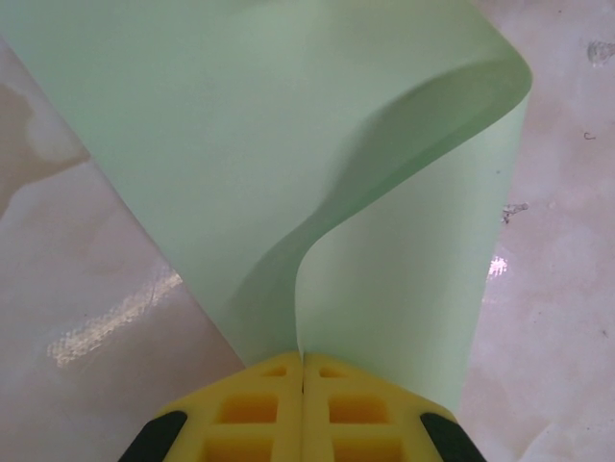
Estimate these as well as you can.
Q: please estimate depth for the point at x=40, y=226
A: 8.6cm
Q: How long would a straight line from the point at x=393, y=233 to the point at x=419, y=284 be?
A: 1.5cm
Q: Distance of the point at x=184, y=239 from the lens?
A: 9.0cm
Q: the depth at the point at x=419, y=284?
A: 9.7cm
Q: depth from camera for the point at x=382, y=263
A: 9.6cm
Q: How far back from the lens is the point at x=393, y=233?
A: 9.6cm
